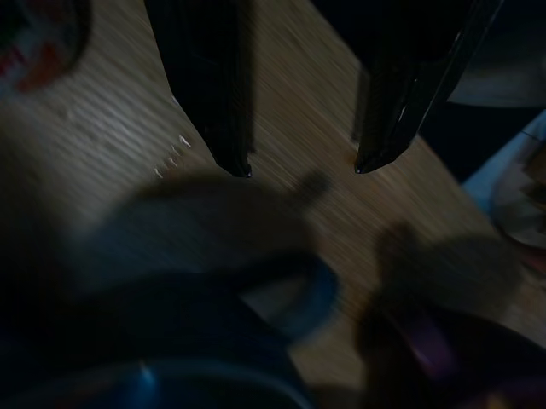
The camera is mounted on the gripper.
Q1. What distance separates the blurred cup handle at <290, 290> from the camera?
[A] 305 mm
[B] 155 mm
A1. B

Q2. How far away does point <456, 61> sit from the point where this was shot?
[A] 130 mm
[B] 36 mm
[C] 68 mm
[D] 19 mm
A2. C

Q3. How far apart, point to point, are point <192, 186> and point <26, 209>?
[A] 58 mm
[B] 30 mm
A3. A

Q4. What is the depth value of point <277, 296>?
[A] 321 mm
[B] 74 mm
[C] 154 mm
[D] 667 mm
A4. C

